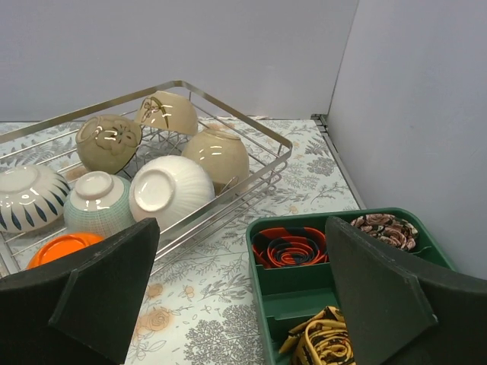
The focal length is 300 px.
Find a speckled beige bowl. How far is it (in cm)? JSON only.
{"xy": [109, 138], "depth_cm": 44.6}
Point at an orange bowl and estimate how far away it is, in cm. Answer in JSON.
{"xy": [65, 245], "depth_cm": 34.0}
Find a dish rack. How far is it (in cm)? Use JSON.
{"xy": [59, 152], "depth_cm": 58.6}
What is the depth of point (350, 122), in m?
0.637
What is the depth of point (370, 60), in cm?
55.6
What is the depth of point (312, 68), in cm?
67.8
